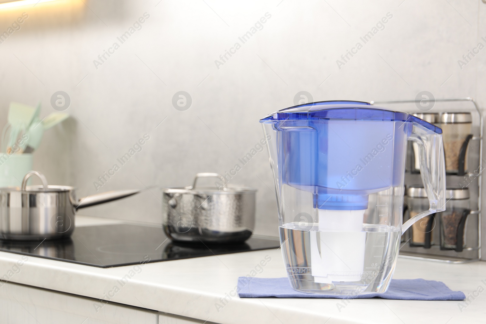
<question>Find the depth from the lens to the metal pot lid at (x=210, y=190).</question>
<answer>around 65.2 inches</answer>
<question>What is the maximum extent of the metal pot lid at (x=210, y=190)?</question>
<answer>around 7.4 inches</answer>
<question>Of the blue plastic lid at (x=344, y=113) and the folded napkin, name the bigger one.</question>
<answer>the folded napkin</answer>
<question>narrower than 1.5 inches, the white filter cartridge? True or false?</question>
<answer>false</answer>
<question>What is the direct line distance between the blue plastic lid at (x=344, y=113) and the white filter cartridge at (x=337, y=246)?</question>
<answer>around 7.0 inches</answer>
